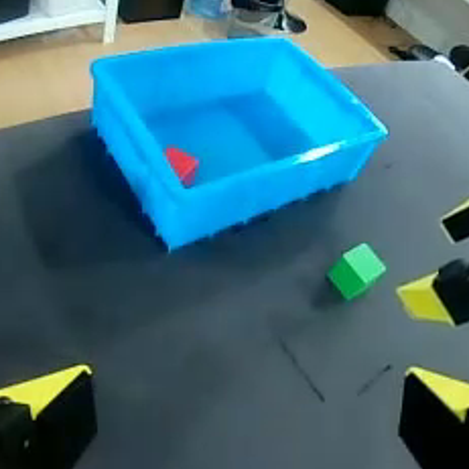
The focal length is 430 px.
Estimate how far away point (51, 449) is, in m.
0.08
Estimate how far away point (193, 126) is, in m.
0.41
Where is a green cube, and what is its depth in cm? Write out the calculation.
Location: (356, 271)
Endpoints: (338, 288), (374, 253)
Size in pixels = √((374 − 338)² + (288 − 253)²) = 50 px
Actual size ≈ 4.1 cm
Depth = focal length × actual size / size in pixels = 430 × 4.1 / 50 = 35.3 cm
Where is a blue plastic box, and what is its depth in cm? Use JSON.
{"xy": [248, 185], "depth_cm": 30.5}
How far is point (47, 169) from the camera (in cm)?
33.7
